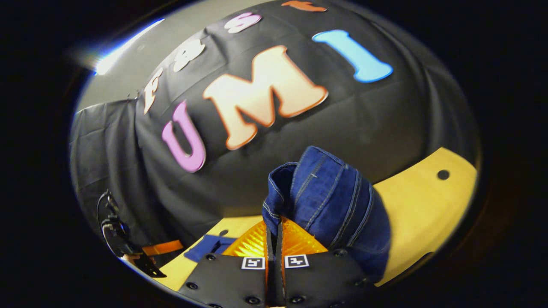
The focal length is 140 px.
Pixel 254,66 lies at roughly 0.40 m from the camera.
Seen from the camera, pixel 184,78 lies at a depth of 0.47 m.
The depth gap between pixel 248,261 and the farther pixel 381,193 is 0.26 m.
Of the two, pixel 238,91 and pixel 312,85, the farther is pixel 238,91.
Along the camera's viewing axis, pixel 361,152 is 0.38 m out.
